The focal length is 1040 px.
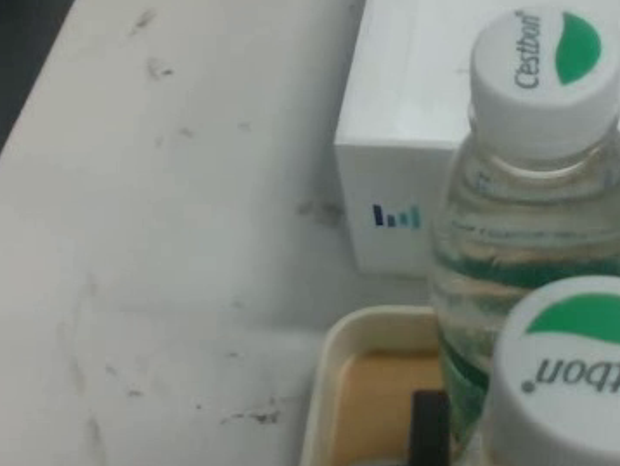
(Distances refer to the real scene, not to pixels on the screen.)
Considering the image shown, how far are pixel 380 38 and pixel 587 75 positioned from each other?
0.206 m

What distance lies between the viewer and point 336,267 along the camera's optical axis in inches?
16.49

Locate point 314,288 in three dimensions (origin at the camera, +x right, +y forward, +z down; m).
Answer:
(0.002, 0.415, 0.022)

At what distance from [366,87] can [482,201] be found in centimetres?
15.9

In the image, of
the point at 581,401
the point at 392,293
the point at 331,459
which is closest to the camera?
the point at 581,401

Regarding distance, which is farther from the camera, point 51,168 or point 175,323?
point 51,168

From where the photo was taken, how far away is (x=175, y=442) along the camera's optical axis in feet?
1.252

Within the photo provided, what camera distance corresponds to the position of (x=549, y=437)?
0.459ft

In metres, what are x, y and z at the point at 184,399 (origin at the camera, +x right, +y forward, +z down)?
(-0.046, 0.392, 0.062)

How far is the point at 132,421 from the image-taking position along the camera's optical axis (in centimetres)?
39.0

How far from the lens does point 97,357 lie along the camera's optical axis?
0.410 metres

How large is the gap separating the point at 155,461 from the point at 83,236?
0.376 feet

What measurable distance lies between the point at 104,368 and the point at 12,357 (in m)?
0.038

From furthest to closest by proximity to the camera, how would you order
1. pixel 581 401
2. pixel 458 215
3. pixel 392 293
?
pixel 392 293, pixel 458 215, pixel 581 401

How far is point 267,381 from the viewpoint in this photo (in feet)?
1.284

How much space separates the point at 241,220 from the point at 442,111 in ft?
0.334

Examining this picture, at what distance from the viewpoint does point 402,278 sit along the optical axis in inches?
16.22

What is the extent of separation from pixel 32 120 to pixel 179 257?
0.381ft

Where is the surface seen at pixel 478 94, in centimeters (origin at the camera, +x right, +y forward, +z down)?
(3.6, 22.2, -3.0)

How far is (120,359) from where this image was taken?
408 millimetres

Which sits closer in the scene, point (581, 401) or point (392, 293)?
point (581, 401)

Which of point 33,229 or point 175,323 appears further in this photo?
point 33,229

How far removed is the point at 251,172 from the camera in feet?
1.501
